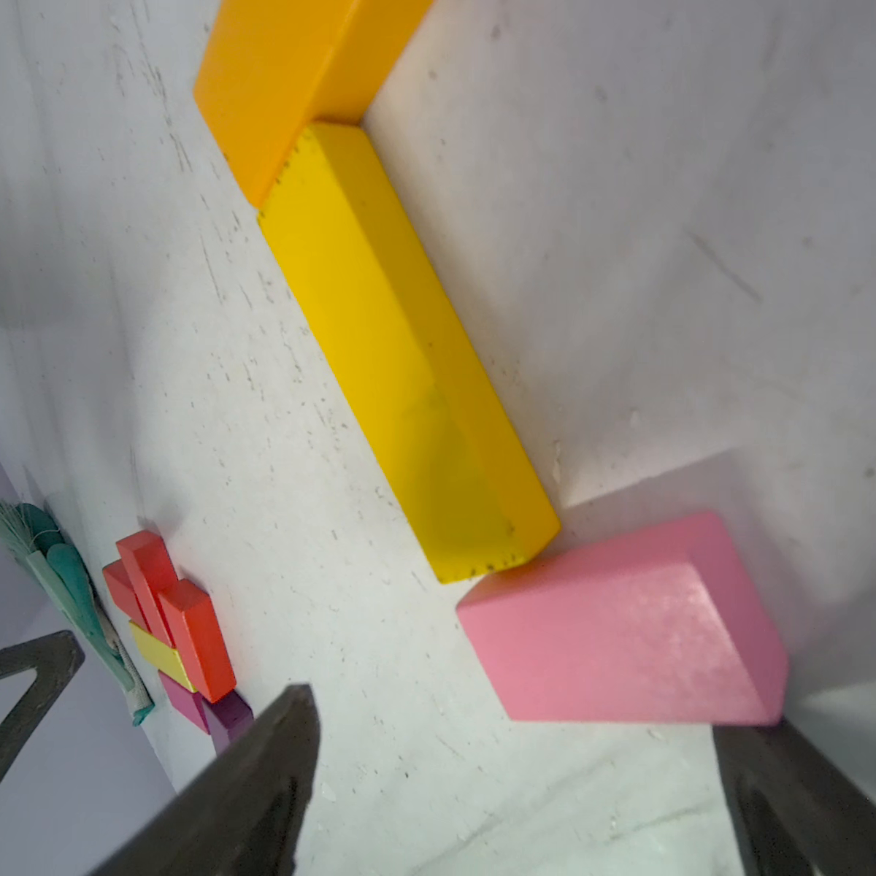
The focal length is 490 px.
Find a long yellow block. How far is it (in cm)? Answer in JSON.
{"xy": [333, 220], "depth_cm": 9.7}
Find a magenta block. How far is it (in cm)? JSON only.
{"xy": [187, 701], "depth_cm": 30.4}
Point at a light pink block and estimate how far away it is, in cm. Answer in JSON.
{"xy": [630, 628], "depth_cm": 8.5}
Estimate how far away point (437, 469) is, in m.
0.103
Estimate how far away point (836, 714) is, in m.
0.086
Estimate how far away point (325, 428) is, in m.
0.148
